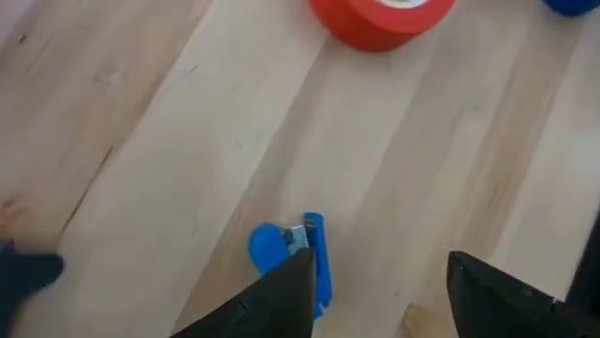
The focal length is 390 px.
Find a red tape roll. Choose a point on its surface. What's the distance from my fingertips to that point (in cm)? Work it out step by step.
Where the fingertips would meet: pixel (383, 266), depth ≈ 11.0 cm
Red tape roll: pixel (374, 22), depth ≈ 14.3 cm
Ahead = object depth − fingertip depth = 14.3 − 11.0 = 3.3 cm
Right of the fingertips ≈ 0.0 cm
Down from the fingertips ≈ -8.4 cm
Distance = √(ahead² + right² + down²) = √(3.3² + 0.0² + (-8.4)²) = 9.0 cm
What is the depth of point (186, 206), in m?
0.143
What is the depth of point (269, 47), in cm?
15.2
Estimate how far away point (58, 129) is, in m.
0.127
